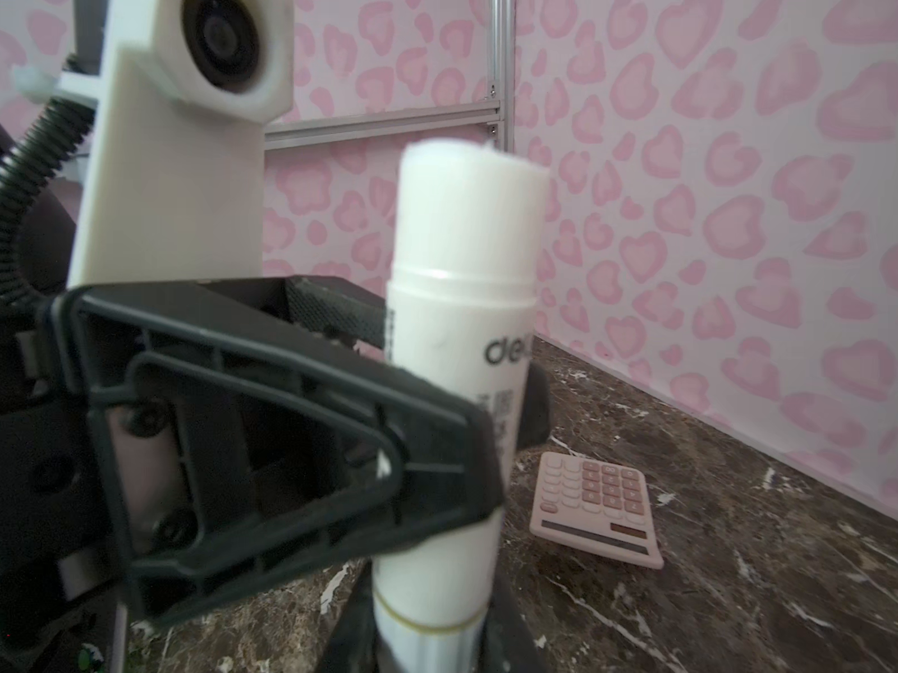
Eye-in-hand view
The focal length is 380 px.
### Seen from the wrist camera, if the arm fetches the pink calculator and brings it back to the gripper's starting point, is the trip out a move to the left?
No.

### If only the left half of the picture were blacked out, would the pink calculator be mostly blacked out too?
No.

